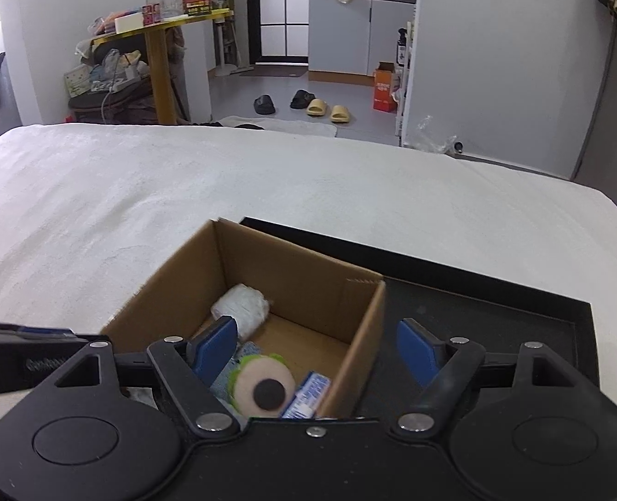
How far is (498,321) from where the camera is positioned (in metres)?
0.272

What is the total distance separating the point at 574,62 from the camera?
0.856 meters

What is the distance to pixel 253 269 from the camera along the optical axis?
256 millimetres

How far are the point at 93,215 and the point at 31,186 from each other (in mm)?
248

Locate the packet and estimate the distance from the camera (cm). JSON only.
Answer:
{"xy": [307, 399], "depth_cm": 18.0}

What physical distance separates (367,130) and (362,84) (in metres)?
0.780

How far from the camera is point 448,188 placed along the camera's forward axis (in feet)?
1.494

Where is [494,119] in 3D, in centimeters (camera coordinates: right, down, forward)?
(72.5, -50.8, 113.4)

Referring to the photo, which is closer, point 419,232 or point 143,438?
point 143,438

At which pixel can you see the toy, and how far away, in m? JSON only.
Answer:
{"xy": [262, 385], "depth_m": 0.202}

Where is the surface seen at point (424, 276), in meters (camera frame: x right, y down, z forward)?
(0.106, 0.024, 0.302)

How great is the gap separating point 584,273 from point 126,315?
465 millimetres

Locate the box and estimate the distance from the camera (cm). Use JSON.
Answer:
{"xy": [307, 268], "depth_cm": 23.3}

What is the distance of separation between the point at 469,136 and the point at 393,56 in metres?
1.075

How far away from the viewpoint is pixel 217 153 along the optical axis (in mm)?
535

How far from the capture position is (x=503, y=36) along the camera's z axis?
0.921m

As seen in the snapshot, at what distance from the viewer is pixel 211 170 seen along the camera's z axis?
0.496 m

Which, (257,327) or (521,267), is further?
(521,267)

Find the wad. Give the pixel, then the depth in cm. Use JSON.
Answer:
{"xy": [242, 307], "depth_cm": 25.2}

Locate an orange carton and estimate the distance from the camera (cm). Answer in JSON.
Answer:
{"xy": [383, 89], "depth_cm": 165.5}

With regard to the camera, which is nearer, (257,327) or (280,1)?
(257,327)

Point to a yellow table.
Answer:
[159,29]

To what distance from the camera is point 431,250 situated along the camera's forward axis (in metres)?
0.363
